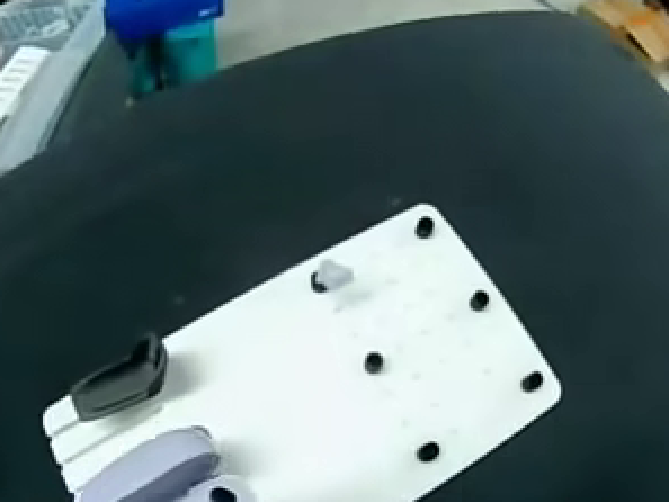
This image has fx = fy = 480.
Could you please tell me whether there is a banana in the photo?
No, there is no banana in the photo.
Estimate the distance from the camera to the white board at [339, 372]. Tell me briefly.
About 269 millimeters from the camera.
How far is the surface at [575, 467] to the white board at [339, 372]? Tell me briefly.
It's about 166 millimeters.
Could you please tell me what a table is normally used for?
A table is normally used as a flat surface for putting things on.
Find the distance between the surface at [88, 410] and the surface at [568, 50]. Tell me briefly.
It's about 568 millimeters.
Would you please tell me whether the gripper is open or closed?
I'm sorry, but it isn't clear from this photo whether the gripper is open or closed.
